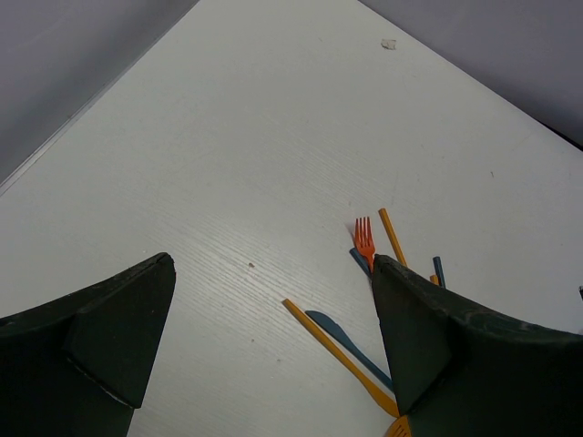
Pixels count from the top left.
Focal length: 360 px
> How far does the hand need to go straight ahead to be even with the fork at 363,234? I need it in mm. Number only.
191
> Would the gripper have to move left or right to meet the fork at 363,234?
right
